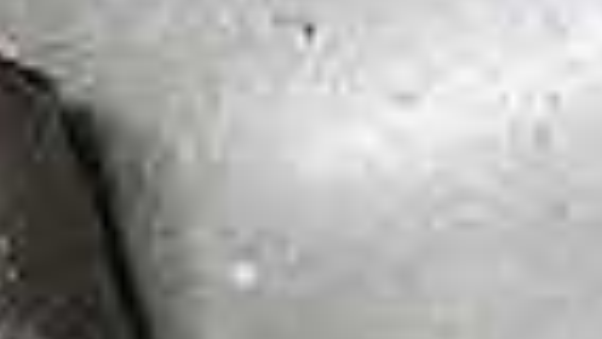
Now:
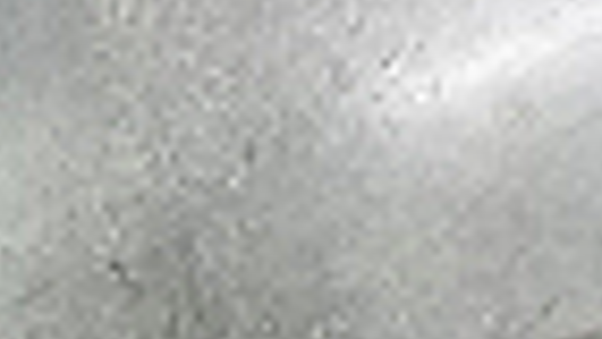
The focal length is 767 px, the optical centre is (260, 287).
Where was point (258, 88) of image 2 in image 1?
hidden
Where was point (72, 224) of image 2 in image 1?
out of view
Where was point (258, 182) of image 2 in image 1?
hidden
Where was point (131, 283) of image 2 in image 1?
out of view
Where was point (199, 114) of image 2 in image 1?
out of view
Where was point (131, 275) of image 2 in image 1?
out of view
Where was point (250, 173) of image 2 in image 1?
out of view
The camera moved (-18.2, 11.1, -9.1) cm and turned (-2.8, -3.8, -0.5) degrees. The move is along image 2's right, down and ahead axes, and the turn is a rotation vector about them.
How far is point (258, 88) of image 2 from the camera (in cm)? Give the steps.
Match in image 1: hidden, so can't triangulate
Depth by eye ~ 78.6 cm
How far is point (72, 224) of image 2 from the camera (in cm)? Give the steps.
Match in image 1: out of view, so can't triangulate
Depth by eye ~ 96.2 cm
